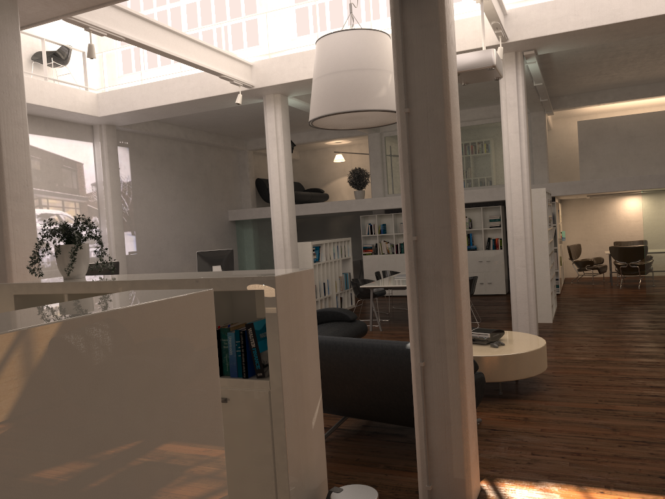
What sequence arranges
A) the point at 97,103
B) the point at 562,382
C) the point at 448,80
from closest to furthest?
the point at 448,80 < the point at 562,382 < the point at 97,103

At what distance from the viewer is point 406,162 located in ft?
14.2

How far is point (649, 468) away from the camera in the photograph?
4.83m

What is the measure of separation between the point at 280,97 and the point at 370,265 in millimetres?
7056

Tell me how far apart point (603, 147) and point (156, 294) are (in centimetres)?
1563

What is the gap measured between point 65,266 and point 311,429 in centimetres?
226

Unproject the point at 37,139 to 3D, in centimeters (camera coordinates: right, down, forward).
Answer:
(-638, -238, 1244)

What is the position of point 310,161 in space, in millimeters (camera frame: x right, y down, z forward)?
(-895, -3514, 22997)

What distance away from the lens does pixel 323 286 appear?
13.3 meters

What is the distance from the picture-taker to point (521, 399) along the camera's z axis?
6.84 metres

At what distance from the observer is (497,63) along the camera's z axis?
7105 millimetres

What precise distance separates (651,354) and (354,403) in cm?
546

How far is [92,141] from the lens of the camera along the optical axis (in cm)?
1384

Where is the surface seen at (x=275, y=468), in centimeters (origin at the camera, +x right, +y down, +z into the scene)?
(-35, 135, 355)

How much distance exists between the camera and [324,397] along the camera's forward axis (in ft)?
18.8

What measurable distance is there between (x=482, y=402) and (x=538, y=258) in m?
5.54

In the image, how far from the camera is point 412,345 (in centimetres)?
439

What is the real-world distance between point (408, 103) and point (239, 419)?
2527 millimetres

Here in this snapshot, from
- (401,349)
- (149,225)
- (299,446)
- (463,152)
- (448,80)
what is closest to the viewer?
(299,446)

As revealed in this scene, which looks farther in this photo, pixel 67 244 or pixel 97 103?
pixel 97 103

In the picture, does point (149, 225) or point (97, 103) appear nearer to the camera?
point (97, 103)

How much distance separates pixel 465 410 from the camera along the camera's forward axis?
169 inches

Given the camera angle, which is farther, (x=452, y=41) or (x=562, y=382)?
(x=562, y=382)
